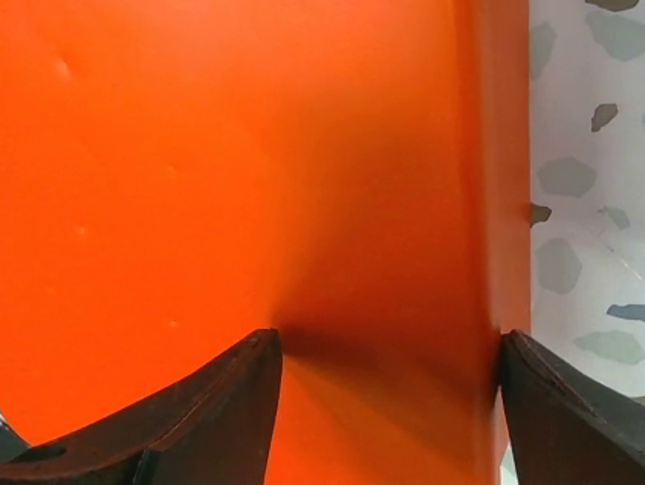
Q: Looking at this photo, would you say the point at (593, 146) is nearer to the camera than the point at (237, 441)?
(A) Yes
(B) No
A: (B) No
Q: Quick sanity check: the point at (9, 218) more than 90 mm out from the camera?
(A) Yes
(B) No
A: (A) Yes
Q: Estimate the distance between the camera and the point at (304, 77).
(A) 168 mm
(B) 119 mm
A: (B) 119 mm
